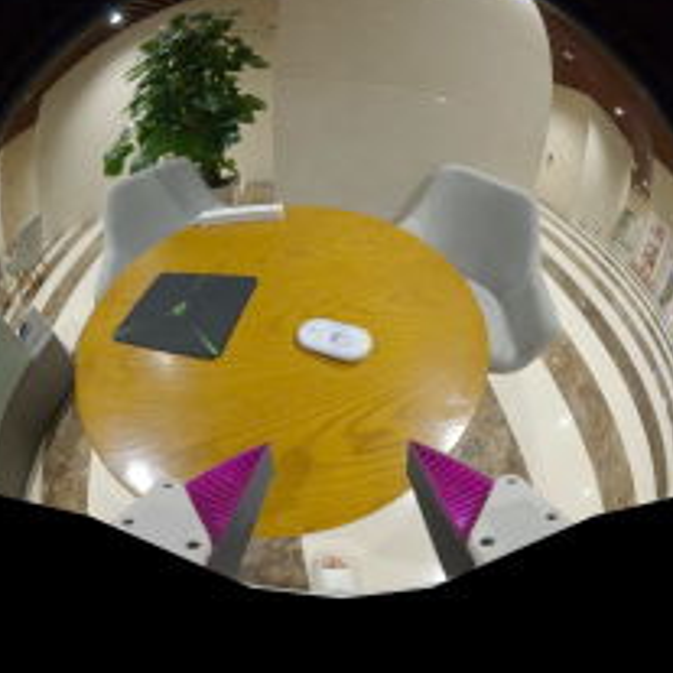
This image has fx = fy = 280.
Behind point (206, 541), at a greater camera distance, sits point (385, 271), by 19.6 inches.
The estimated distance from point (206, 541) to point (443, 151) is 56.5 inches.
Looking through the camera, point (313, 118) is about 34.2 inches away.
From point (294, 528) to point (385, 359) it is 10.2 inches.
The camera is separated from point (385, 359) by 16.0 inches.
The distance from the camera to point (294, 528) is 9.6 inches.
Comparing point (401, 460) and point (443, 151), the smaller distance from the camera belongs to point (401, 460).
